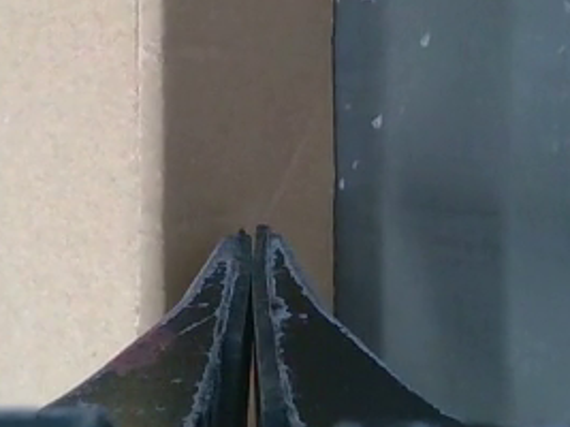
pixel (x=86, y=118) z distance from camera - 0.147 meters
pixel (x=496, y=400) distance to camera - 0.178 meters
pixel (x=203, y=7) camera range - 0.147 meters
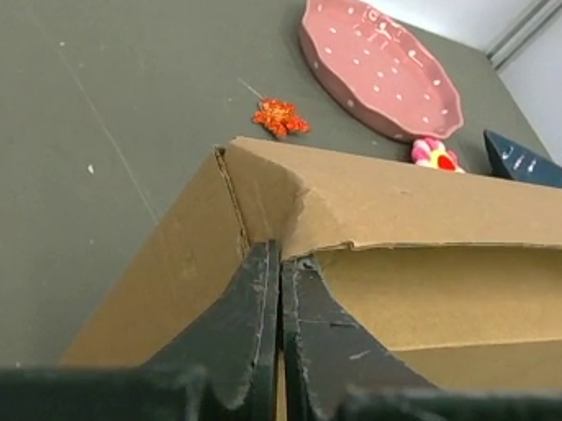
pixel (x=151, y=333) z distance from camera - 0.184 meters
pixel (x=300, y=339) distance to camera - 0.090 meters
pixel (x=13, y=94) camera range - 0.379 meters
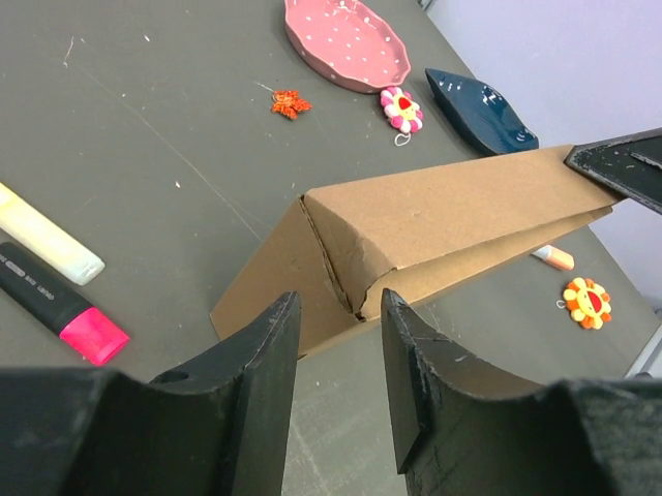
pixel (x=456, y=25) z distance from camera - 0.790 meters
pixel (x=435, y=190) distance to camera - 0.206 meters
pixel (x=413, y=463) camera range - 0.079 meters
